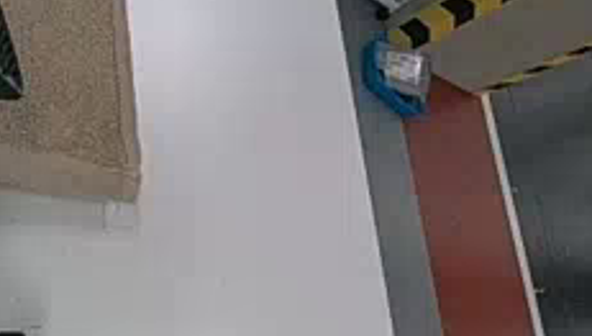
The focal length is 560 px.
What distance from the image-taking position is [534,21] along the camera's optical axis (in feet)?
7.778

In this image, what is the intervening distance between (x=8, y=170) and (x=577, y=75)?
5275 millimetres

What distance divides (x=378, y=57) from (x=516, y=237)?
1291 mm

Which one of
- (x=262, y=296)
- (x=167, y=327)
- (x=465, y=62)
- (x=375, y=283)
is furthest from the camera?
(x=465, y=62)

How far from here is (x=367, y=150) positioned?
6.832 feet

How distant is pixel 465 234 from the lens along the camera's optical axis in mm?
2478

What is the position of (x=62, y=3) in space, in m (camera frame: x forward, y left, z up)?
(0.276, 0.118, 0.083)

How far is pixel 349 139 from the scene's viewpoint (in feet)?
1.488

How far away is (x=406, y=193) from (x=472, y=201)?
577 millimetres

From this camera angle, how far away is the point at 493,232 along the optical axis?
106.18 inches

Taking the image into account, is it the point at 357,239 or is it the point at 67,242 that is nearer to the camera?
the point at 67,242

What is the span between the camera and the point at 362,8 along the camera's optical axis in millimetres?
2363

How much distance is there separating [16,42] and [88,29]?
4.3cm

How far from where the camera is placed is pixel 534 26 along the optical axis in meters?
2.414

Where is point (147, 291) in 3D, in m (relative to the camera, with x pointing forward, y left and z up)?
(0.272, 0.076, -0.062)

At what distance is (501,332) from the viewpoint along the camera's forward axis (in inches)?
96.12

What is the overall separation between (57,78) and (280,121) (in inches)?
6.73

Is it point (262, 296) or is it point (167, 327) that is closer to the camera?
point (167, 327)

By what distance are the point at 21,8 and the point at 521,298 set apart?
2.813 m

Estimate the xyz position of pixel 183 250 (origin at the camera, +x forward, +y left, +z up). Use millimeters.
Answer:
(297, 62, -45)

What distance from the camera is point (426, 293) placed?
209.0 centimetres

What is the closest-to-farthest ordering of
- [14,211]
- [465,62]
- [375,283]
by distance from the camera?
[14,211]
[375,283]
[465,62]

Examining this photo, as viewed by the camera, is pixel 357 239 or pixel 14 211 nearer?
pixel 14 211
